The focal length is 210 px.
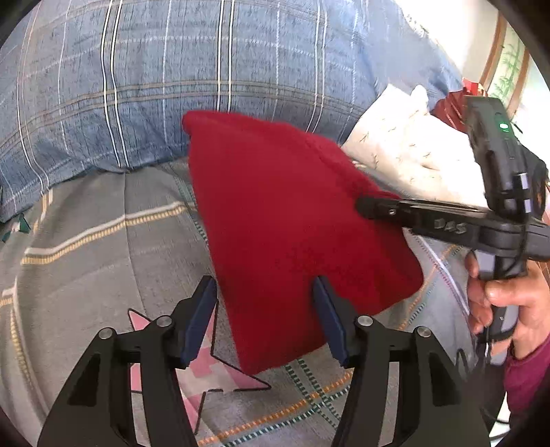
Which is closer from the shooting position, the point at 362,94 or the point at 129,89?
the point at 129,89

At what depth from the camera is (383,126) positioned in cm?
30.6

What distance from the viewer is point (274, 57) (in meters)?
0.23

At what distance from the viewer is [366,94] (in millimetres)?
316

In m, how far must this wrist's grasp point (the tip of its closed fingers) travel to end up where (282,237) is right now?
0.03

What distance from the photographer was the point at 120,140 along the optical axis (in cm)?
20.9

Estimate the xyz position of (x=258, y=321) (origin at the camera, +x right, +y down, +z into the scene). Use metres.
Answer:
(-0.004, 0.055, 0.115)

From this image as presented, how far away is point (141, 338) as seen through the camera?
6.7 centimetres

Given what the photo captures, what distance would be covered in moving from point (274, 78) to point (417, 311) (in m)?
0.34

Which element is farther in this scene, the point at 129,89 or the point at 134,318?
the point at 129,89

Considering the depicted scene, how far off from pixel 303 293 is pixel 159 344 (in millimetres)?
85

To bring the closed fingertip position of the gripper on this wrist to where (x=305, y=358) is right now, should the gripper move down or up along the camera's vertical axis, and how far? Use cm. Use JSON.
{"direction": "down", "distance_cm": 5.8}

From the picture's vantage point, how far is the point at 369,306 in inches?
5.08

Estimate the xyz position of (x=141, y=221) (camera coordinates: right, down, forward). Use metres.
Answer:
(-0.121, -0.004, 0.184)

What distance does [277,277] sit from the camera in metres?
0.12

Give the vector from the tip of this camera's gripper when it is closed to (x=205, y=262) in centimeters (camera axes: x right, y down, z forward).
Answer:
(-4.8, -0.5, 3.7)

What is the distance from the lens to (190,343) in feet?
0.23

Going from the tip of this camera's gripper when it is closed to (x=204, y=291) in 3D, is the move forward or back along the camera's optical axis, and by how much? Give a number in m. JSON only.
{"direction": "back", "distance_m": 0.031}

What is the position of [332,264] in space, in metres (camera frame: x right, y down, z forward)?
(0.044, 0.025, 0.133)

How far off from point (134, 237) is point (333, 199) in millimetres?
178

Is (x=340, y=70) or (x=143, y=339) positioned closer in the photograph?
(x=143, y=339)

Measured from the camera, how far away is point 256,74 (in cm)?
24.1

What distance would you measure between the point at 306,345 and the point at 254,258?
63 millimetres

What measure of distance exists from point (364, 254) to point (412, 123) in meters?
0.36

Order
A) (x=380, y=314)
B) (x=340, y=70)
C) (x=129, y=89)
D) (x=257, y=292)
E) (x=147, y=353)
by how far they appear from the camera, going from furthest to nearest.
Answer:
1. (x=340, y=70)
2. (x=129, y=89)
3. (x=380, y=314)
4. (x=257, y=292)
5. (x=147, y=353)

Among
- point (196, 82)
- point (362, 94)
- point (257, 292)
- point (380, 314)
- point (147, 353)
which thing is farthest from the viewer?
point (362, 94)

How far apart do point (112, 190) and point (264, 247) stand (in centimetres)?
20.1
